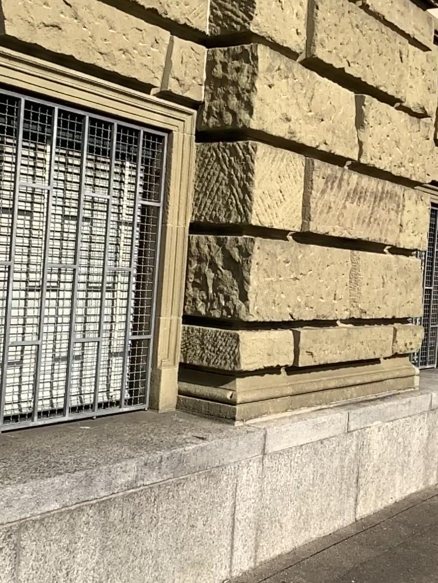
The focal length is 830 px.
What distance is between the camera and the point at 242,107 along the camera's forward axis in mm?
4518

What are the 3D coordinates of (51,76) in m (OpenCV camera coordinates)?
(-0.74, -0.96, 3.72)

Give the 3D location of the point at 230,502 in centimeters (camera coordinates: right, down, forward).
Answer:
(6, 106, 416)

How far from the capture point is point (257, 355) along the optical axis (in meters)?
4.56

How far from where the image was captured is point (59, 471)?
10.7 feet

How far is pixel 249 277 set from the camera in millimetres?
4496

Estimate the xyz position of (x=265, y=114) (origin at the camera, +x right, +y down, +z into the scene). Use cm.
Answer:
(26, -98, 456)

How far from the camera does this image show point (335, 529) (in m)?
4.88

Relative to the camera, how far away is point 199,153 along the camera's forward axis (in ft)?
14.6

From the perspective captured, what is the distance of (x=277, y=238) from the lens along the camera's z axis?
15.1 ft

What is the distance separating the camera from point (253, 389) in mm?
4571

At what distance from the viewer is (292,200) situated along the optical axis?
4.66 m
